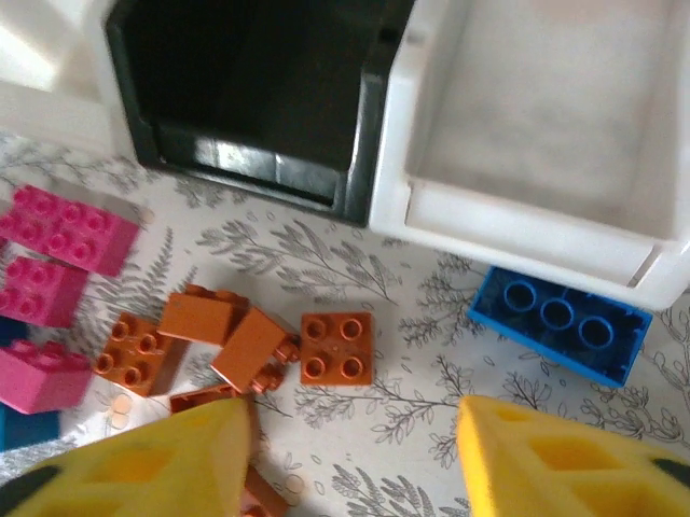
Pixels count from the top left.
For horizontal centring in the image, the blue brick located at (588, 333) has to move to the left.
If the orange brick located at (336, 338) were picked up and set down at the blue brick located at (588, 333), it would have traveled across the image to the right.
